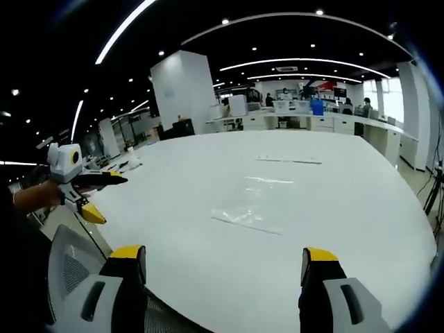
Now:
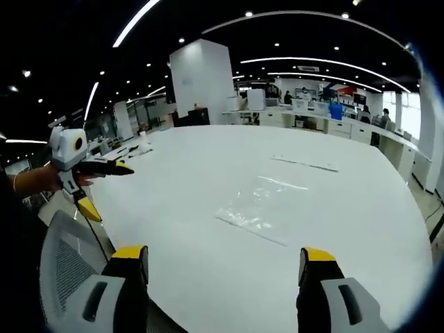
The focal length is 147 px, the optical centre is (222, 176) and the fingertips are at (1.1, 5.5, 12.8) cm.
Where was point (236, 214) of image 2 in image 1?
[229, 213]
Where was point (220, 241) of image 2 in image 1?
[217, 237]
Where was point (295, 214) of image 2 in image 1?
[285, 206]
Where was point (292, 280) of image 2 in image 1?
[292, 268]
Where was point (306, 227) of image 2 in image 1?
[297, 217]
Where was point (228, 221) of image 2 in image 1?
[222, 219]
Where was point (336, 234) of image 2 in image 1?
[327, 220]
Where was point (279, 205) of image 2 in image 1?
[269, 200]
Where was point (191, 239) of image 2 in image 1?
[189, 239]
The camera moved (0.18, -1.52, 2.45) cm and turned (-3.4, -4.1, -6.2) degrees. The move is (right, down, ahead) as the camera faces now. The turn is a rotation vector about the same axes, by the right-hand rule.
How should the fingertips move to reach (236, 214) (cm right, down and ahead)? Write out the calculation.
Same point in image 1: (229, 213)
Lens distortion: small
Without the rotation = (229, 213) rotated by (3.4, 4.1, 6.2) degrees = (236, 205)
Disparity in y = 205 - 214 = -9 px, too small to triangulate
Depth ≈ 32.3 cm
Right of the camera ≈ 3.1 cm
Down from the camera ≈ 8.6 cm
From the fingertips = (right, down, depth) - fingertips = (3.1, 8.6, 32.3) - (1.1, 5.5, 12.8) = (2.0, 3.1, 19.5) cm
Between the fingers? no
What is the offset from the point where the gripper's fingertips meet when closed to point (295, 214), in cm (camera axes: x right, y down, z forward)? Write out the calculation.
Same point in image 1: (285, 206)
Lens distortion: too large to triangulate
Depth ≈ 29.3 cm
Right of the camera ≈ 16.5 cm
Down from the camera ≈ 8.5 cm
From the fingertips = (right, down, depth) - fingertips = (16.5, 8.5, 29.3) - (1.1, 5.5, 12.8) = (15.4, 3.0, 16.5) cm
Between the fingers? no
